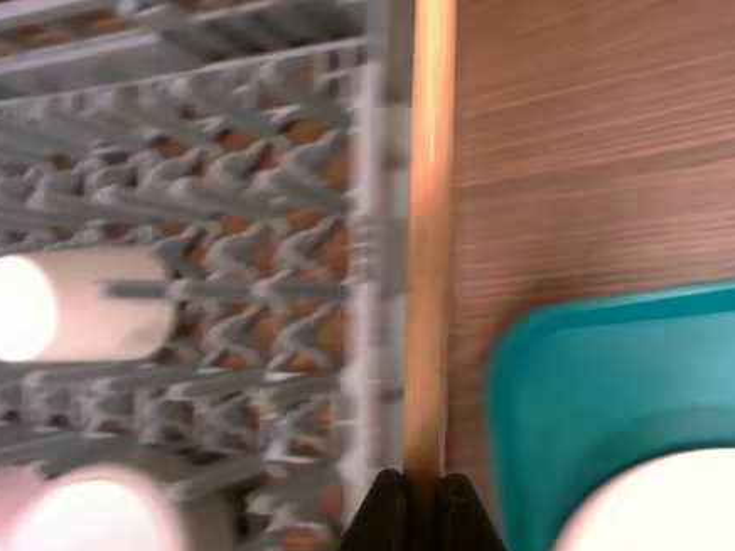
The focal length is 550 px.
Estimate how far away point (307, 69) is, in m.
0.350
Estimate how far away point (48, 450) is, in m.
0.387
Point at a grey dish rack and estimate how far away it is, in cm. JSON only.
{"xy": [191, 133], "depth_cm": 36.4}
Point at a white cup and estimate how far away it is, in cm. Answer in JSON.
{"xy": [44, 319], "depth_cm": 28.4}
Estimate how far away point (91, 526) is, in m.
0.273
